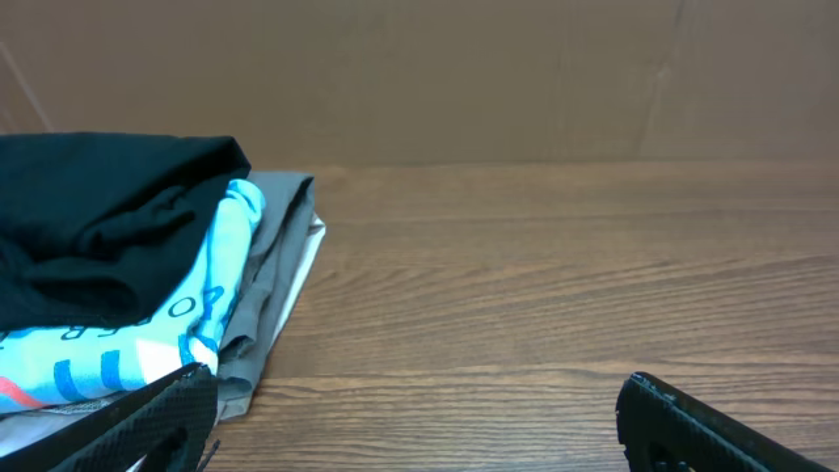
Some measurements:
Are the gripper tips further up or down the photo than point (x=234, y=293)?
down
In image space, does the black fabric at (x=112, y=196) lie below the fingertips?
no
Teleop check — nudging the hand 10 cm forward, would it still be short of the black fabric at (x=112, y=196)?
yes
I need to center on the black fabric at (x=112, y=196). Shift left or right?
left
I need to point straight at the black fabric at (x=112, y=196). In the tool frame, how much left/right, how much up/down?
19.8 cm to the left, then 2.3 cm down
